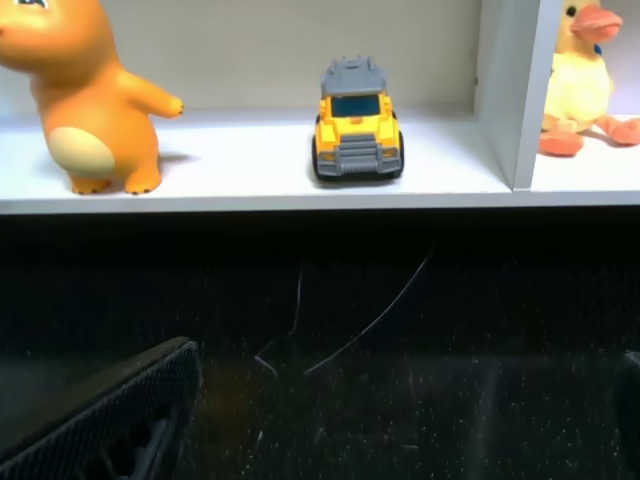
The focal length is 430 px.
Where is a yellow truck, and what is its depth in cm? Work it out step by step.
Location: (359, 147)
Edge pixels: (318, 118), (396, 118)
Size in the image = 396 − 318 = 78 px
True size ≈ 5.2 cm
Distance = focal length × true size ÷ size in the image = 430 × 5.2 ÷ 78 = 28.7 cm
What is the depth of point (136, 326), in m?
0.331
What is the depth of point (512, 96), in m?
0.297
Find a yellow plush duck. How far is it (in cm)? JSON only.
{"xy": [590, 24], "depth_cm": 31.7}
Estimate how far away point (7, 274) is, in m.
0.389
